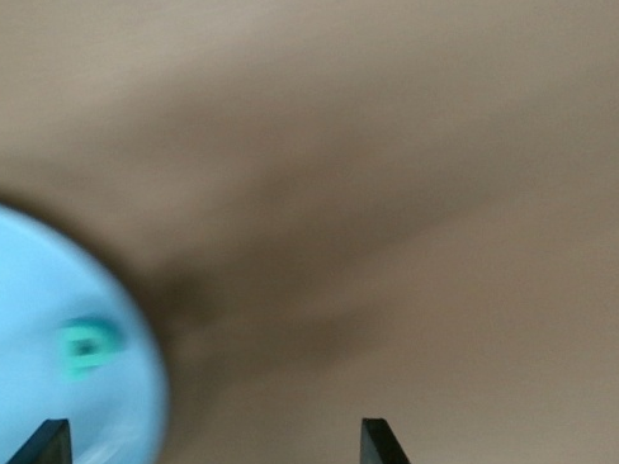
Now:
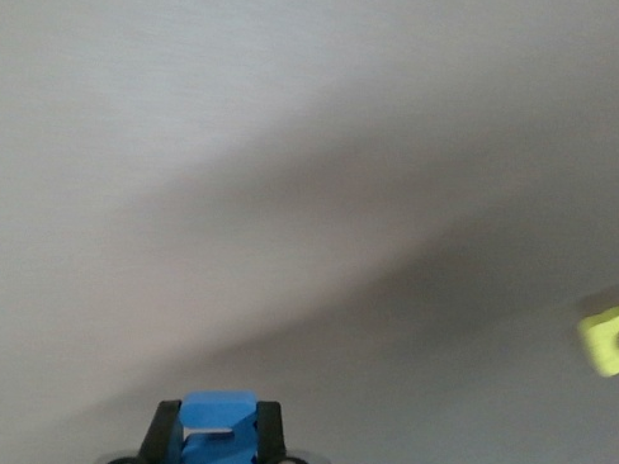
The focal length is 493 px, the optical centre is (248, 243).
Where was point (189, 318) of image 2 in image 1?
[517, 296]
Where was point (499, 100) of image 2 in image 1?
out of view
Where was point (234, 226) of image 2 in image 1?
[572, 224]
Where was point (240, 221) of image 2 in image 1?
[578, 220]
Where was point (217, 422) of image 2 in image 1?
moved
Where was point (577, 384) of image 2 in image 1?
out of view
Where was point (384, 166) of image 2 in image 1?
out of view
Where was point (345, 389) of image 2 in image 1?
[617, 349]
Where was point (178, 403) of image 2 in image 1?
on the gripper
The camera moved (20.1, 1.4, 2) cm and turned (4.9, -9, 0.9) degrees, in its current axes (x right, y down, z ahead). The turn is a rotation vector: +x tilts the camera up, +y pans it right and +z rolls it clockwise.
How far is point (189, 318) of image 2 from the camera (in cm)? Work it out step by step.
Same point in image 1: (517, 296)
Lens distortion: small
Without the rotation = (517, 296) rotated by (-4.9, 9, -0.9) degrees = (634, 342)
Disparity in x = 634 - 189 = 445 px
Pixels from centre = 634 - 248 = 386 px
Depth = (focal length * move right - pixels from centre * move ahead) / disparity = (493 * 20.1 - 386 * 2) / 445 = (9909.3 - 772) / 445 = 9137.3 / 445 = 20.5 cm
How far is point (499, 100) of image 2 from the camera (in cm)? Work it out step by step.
Same point in image 1: out of view, so can't triangulate
Depth by eye ≈ 17.4 cm
